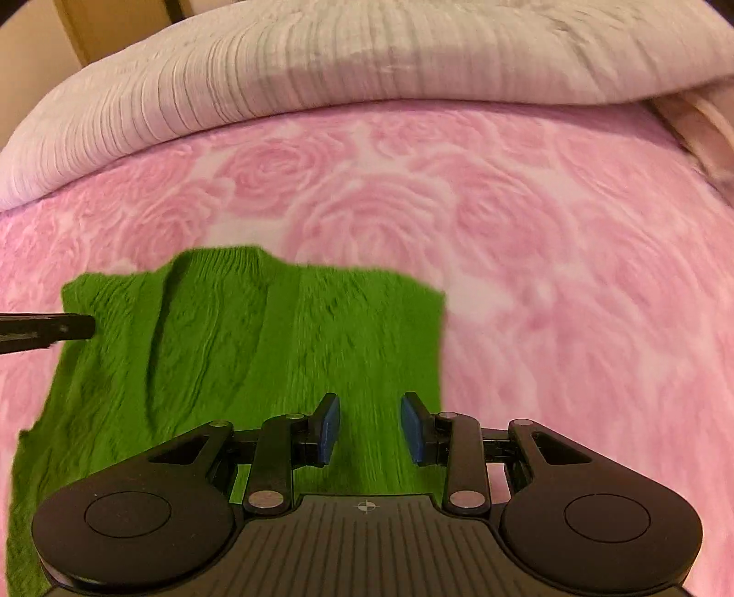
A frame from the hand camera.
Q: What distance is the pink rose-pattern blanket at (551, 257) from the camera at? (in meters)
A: 0.212
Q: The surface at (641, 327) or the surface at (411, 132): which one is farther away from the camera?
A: surface at (411, 132)
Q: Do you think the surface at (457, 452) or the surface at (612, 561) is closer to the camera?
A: surface at (612, 561)
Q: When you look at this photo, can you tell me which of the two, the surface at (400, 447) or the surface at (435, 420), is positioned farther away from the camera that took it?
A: surface at (400, 447)
